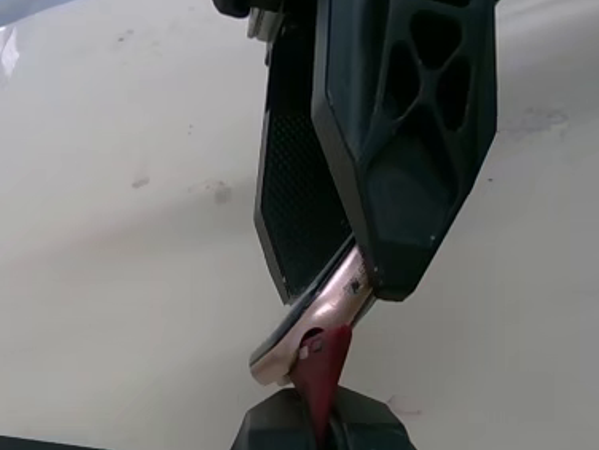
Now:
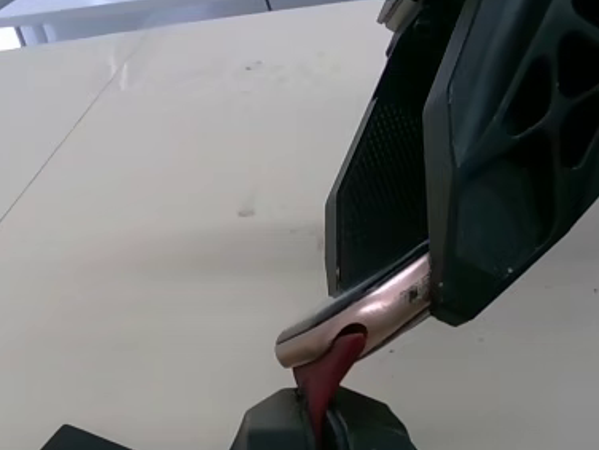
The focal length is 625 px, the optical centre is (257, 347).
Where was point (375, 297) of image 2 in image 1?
moved
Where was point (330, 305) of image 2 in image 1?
moved
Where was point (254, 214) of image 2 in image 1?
[149, 183]
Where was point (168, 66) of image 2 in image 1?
[43, 54]
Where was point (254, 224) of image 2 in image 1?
[150, 192]
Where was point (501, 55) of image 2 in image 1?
moved
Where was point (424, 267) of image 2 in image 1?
moved
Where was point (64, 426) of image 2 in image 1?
out of view
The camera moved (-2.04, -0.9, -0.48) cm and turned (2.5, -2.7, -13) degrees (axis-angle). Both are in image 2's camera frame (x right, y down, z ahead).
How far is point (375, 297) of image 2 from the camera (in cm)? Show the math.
Match in image 1: it moved, so can't triangulate
Depth by eye: about 8.9 cm
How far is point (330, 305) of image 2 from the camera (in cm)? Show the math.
Match in image 1: it moved, so can't triangulate
Depth by eye: about 9.2 cm
